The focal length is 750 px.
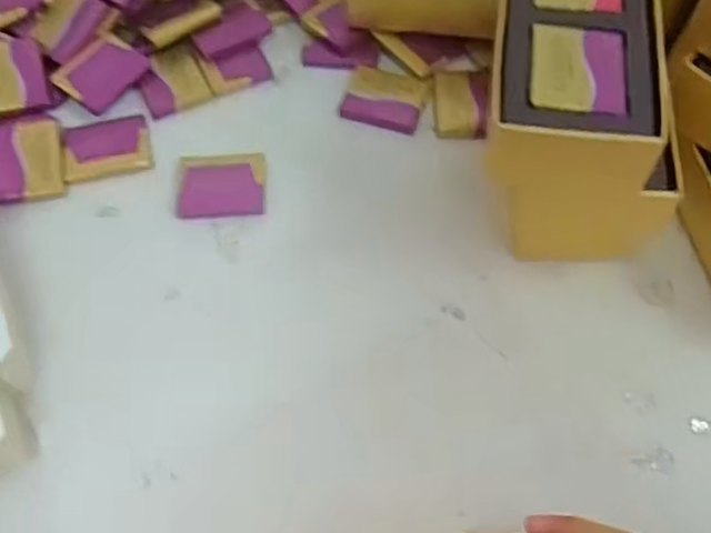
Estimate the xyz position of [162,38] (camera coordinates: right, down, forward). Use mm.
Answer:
(-96, -113, 370)

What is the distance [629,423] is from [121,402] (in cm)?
19.7

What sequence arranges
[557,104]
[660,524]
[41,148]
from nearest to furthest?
[557,104] → [660,524] → [41,148]

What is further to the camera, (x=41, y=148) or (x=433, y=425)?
(x=41, y=148)

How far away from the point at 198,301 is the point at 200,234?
33 mm

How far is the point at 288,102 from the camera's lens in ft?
1.204

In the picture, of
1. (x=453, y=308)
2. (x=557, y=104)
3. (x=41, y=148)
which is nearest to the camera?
(x=557, y=104)

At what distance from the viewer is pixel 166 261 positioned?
0.324 meters

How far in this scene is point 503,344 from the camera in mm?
303

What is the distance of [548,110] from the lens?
245 millimetres

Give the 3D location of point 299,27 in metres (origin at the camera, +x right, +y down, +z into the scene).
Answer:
(-0.029, -0.125, 0.389)

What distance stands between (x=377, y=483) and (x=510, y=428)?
0.055m

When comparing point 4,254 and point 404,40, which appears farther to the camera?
point 404,40

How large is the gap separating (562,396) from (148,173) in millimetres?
209

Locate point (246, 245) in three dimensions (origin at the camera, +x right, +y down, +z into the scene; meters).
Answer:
(-0.048, -0.009, 0.330)

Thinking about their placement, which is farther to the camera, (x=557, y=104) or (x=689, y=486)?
(x=689, y=486)

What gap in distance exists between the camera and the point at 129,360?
0.300 meters

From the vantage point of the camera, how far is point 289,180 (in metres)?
0.344

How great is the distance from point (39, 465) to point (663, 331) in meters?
0.248

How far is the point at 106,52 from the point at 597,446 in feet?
0.968

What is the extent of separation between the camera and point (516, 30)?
264 millimetres

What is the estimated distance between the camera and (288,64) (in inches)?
15.00

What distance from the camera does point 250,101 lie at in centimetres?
36.9
